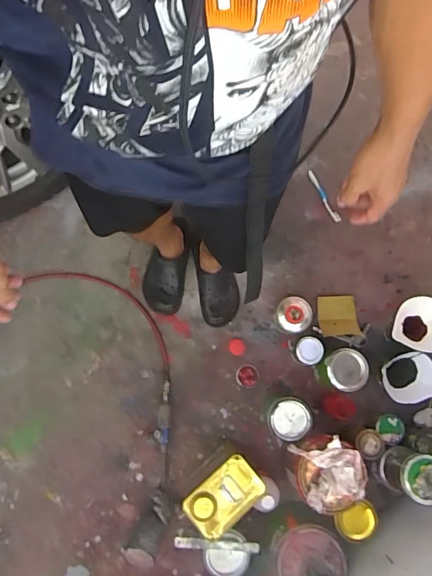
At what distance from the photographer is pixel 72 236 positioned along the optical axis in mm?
1279

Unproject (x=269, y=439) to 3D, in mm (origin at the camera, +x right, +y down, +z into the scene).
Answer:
(152, 429, 1182)

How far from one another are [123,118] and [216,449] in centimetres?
103.6

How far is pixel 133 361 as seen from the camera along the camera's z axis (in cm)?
119.5

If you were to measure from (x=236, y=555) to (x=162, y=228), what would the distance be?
794 mm

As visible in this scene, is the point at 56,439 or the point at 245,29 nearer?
the point at 245,29

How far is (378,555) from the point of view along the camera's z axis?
96.4cm

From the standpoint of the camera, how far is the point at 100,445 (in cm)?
117.1

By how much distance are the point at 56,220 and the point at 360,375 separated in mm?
995

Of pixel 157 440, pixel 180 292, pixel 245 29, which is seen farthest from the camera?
pixel 180 292

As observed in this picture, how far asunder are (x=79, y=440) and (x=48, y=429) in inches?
3.63

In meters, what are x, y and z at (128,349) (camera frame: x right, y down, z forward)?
(-0.252, 0.177, 1.203)

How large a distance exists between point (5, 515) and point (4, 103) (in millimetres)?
1058

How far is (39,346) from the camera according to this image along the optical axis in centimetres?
120.9

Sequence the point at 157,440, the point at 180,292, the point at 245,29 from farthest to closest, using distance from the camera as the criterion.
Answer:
the point at 180,292, the point at 157,440, the point at 245,29

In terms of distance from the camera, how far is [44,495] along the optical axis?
44.84 inches

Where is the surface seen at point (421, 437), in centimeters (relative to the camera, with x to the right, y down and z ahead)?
(52.5, 38.2, 106.2)

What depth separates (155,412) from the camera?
1.17m

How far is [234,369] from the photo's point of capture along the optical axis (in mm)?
1215

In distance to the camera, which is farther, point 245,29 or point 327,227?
point 327,227

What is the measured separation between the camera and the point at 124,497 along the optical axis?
114.4 centimetres

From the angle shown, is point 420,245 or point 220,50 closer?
point 220,50

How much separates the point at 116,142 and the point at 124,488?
104.9cm
